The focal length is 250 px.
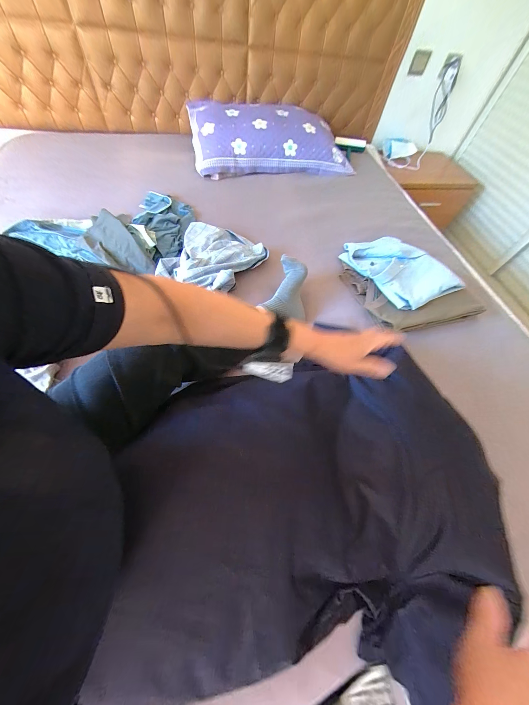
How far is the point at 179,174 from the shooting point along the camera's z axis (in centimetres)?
112.2

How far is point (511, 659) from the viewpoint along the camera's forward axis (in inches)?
8.63

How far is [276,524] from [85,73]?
176.4cm

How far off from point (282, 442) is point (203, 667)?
0.299 metres

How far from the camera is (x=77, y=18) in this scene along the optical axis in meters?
0.906

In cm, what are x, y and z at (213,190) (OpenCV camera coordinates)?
(-24.0, -76.2, 115.0)

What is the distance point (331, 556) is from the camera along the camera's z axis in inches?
15.13

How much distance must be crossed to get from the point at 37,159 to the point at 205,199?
0.709 m

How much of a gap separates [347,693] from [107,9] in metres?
1.798

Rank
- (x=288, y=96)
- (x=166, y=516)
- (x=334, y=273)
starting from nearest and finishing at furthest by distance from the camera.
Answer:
(x=166, y=516), (x=334, y=273), (x=288, y=96)

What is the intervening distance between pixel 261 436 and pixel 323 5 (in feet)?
4.864

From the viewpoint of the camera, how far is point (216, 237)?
0.839 metres

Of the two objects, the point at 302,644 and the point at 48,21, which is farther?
the point at 48,21

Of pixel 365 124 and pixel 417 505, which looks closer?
pixel 417 505

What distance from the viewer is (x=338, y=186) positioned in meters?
1.135

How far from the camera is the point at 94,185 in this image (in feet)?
3.584

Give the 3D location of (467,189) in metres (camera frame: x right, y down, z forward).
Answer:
(1.122, -0.902, 1.354)

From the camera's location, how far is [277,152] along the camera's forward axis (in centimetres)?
117.4

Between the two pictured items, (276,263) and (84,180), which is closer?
(276,263)

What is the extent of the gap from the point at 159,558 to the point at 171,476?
0.108 metres

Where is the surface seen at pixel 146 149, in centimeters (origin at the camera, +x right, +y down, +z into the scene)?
(-55.7, -96.4, 116.4)

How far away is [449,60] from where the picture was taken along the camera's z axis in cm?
116.9

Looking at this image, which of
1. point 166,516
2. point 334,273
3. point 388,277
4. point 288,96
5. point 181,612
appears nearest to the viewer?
point 181,612
